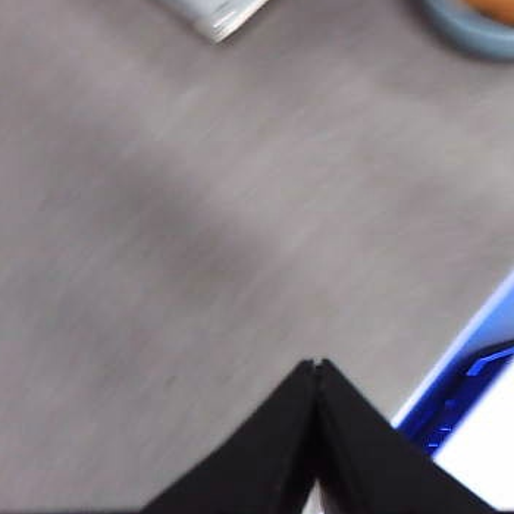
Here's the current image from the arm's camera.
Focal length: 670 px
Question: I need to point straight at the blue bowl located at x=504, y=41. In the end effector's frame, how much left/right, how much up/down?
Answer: 118mm right; 45mm up.

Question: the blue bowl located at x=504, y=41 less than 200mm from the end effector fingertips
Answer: Nope.

